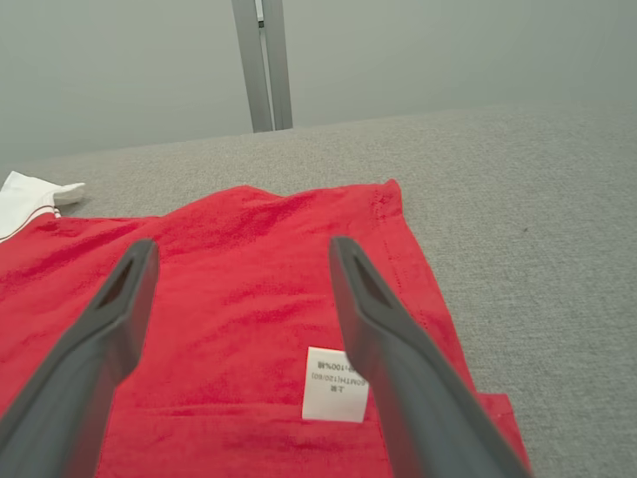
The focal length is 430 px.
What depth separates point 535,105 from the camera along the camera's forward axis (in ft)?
1.56

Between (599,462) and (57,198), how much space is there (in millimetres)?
380

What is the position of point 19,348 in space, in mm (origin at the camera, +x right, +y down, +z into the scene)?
(-175, 67, 227)

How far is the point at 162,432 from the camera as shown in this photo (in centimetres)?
18.8

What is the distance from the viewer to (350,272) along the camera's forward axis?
0.10 metres

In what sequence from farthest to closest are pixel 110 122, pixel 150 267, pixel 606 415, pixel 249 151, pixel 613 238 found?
pixel 110 122 > pixel 249 151 > pixel 613 238 > pixel 606 415 > pixel 150 267

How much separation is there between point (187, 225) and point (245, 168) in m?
0.12

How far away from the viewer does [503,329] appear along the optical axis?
243 millimetres

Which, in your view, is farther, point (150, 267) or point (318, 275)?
point (318, 275)

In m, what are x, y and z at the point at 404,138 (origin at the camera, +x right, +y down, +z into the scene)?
(0.079, -0.096, 0.425)

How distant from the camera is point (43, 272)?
27.4cm

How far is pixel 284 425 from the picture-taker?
0.19 metres

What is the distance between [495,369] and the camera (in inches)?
8.88

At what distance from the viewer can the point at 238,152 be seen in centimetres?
42.3

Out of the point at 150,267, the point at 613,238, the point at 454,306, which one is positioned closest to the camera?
the point at 150,267

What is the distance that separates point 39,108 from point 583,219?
0.82 meters

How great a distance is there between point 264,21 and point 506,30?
1.230 ft

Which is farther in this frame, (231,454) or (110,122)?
(110,122)

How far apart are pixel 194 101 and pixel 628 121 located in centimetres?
59.4

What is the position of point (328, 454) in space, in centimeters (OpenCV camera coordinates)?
(0.3, 8.9, 18.6)

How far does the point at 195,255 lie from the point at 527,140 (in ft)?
0.98

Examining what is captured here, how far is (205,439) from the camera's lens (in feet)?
0.61

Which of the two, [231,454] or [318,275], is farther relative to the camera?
[318,275]
